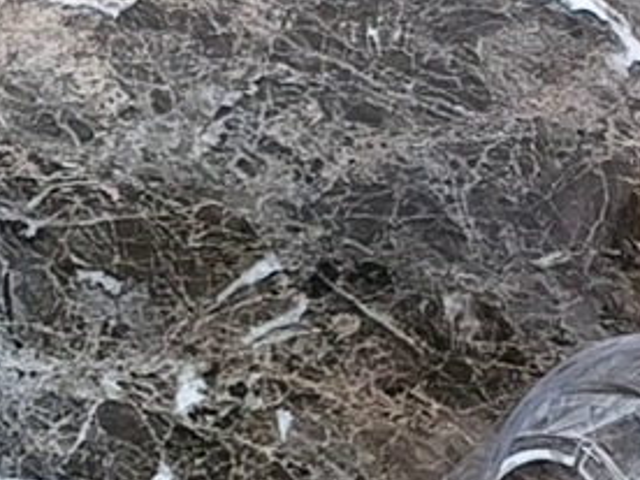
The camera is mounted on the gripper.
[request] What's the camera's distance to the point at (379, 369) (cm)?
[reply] 24.4
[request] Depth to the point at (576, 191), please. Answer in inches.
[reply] 10.5
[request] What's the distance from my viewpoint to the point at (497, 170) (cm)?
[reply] 26.7
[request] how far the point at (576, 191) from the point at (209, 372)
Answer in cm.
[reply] 13.8
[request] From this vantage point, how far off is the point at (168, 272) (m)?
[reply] 0.251
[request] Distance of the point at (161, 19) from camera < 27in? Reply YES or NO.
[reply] YES
